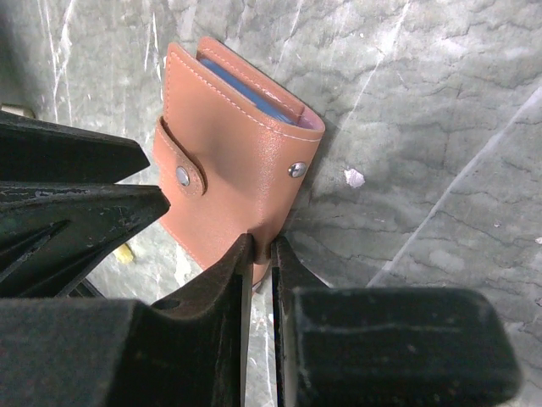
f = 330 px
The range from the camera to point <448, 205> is 10.0 cm.
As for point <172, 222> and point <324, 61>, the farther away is point <172, 222>.
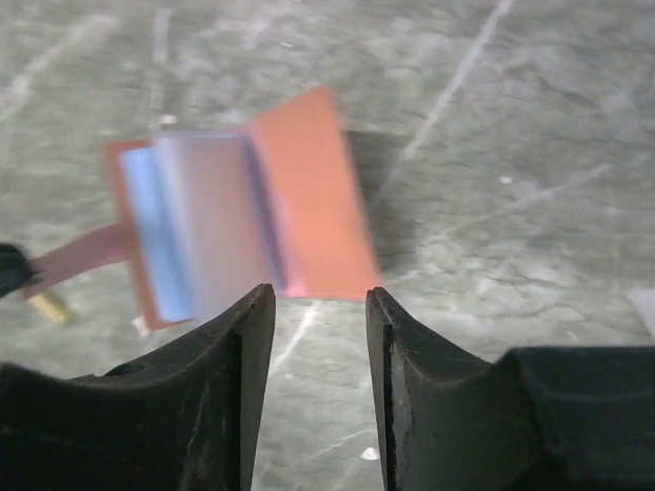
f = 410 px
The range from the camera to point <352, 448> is 25.7 cm.
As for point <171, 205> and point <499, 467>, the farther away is point <171, 205>.
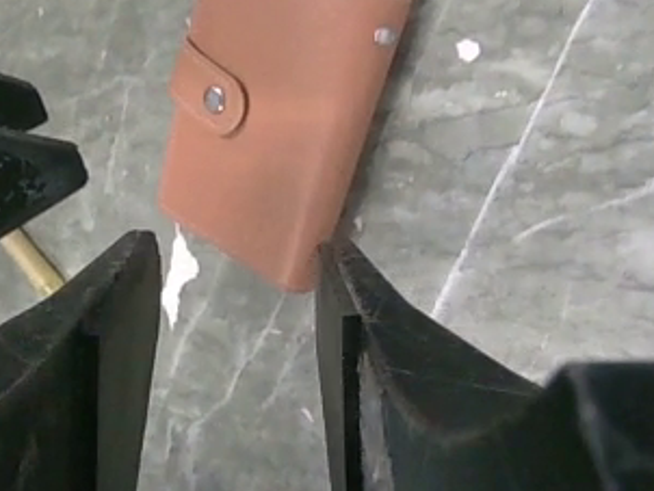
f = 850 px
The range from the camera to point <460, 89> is 25.9 cm.
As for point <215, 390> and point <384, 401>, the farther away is point <215, 390>.
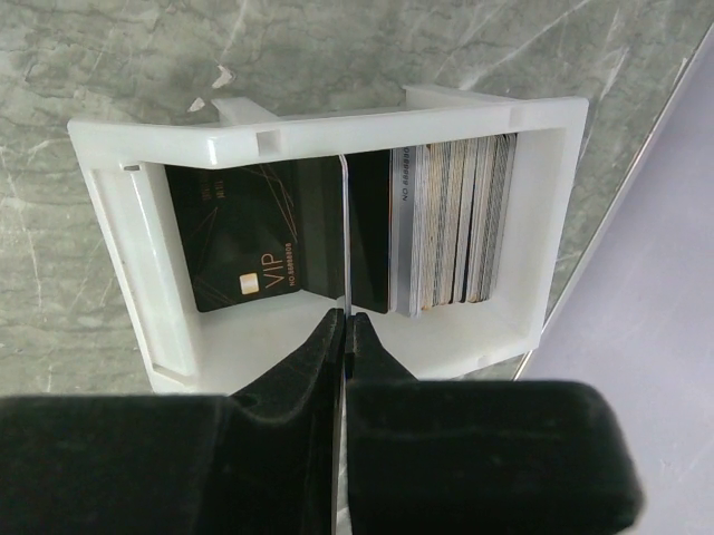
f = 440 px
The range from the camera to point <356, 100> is 21.0 cm.
